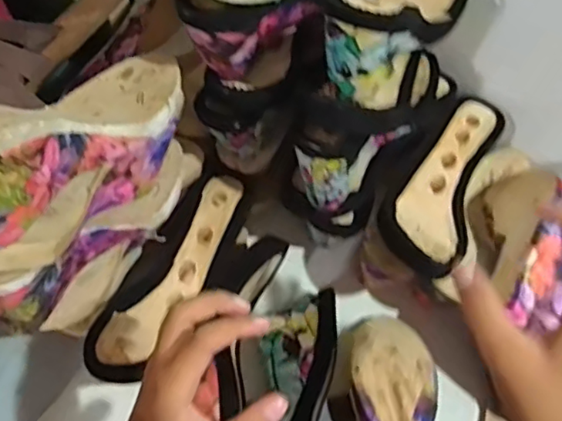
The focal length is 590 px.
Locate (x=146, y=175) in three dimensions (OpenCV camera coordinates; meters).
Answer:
(-0.119, -0.031, 0.505)

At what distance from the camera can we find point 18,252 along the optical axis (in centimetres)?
36.9

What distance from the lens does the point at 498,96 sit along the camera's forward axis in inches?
26.16

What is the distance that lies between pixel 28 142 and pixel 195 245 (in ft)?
0.844

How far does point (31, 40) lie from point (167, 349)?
0.494 metres

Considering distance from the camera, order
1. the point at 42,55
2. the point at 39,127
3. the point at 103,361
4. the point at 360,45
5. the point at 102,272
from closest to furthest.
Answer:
1. the point at 39,127
2. the point at 360,45
3. the point at 103,361
4. the point at 102,272
5. the point at 42,55

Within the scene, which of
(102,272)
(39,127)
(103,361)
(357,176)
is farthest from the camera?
(357,176)

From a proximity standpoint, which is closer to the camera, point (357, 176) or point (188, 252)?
point (188, 252)

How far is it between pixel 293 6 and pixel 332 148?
0.131m

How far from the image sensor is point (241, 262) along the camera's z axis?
0.568 metres

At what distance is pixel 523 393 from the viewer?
1.035 feet

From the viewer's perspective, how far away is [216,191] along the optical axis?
58.5cm

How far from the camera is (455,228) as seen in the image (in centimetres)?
59.4

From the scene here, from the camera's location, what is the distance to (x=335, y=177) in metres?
0.501

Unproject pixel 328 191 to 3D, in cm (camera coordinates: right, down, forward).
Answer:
(3.8, -1.8, 52.4)

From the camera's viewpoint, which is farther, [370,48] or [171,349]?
[370,48]

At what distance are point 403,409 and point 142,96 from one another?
0.362 metres

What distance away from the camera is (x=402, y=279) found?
23.02 inches

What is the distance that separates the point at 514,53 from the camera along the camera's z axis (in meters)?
0.610

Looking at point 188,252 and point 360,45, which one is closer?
point 360,45

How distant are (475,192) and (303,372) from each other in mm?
294

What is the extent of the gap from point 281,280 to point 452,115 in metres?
0.255

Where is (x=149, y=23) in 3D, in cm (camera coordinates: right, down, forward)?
(-17.1, -24.3, 73.7)
